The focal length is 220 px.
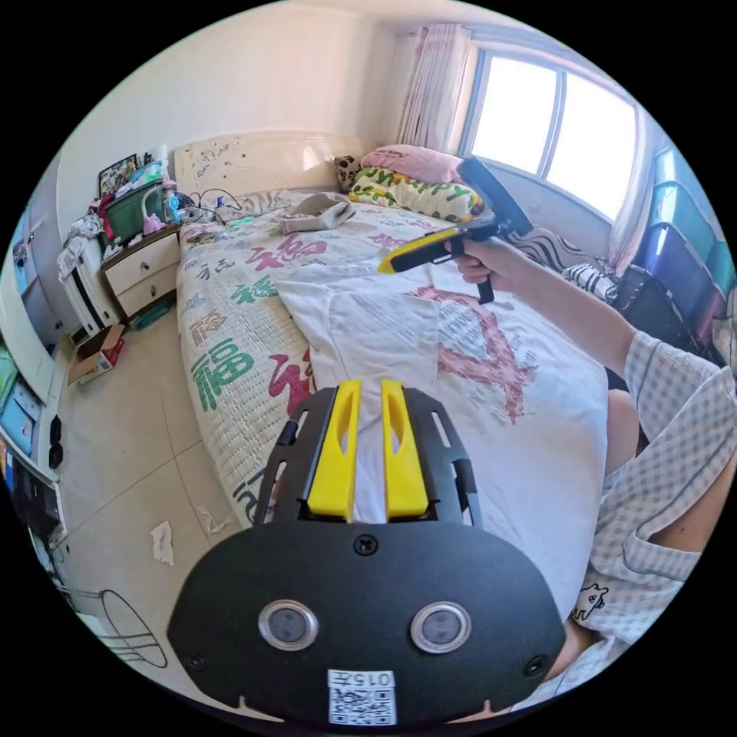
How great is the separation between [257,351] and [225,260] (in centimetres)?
42.2

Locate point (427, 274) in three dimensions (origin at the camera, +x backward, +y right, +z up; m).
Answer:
(-0.453, 0.126, 0.231)

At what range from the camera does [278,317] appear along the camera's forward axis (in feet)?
1.03

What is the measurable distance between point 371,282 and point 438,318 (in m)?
0.15

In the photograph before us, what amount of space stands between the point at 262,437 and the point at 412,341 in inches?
8.98

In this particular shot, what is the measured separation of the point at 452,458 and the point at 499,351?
31.0 cm

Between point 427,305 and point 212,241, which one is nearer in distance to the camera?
point 427,305

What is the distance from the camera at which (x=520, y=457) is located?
20.6 cm

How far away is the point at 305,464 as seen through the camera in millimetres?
72

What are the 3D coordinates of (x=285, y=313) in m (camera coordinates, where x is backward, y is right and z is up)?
(-0.320, -0.138, 0.098)

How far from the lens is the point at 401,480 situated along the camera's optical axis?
0.223ft

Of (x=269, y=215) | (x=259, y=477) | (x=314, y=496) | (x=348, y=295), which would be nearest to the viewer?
(x=314, y=496)

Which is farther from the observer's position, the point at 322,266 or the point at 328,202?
the point at 328,202

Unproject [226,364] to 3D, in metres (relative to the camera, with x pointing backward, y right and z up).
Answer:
(-0.246, -0.193, 0.015)

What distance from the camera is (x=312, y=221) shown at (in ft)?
1.84

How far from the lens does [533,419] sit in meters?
0.24

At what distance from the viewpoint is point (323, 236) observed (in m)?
0.57

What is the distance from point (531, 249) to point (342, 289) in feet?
4.46

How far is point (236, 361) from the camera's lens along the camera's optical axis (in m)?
0.25

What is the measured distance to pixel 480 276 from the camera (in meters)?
0.25

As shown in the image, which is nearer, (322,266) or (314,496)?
(314,496)

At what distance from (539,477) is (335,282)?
0.44 meters

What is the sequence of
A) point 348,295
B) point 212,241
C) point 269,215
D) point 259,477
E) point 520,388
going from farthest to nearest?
1. point 269,215
2. point 212,241
3. point 348,295
4. point 520,388
5. point 259,477
